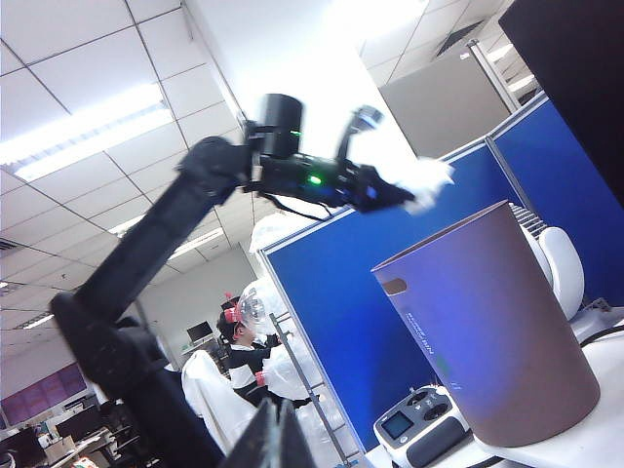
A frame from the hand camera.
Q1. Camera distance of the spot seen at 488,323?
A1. ~50.0 cm

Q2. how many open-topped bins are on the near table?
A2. Just one

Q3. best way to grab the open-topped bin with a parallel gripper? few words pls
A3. Pinch the rim, one jaw inside

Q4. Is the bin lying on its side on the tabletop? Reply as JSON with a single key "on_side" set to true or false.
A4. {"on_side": false}

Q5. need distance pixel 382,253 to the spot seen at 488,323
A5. ~43.9 cm

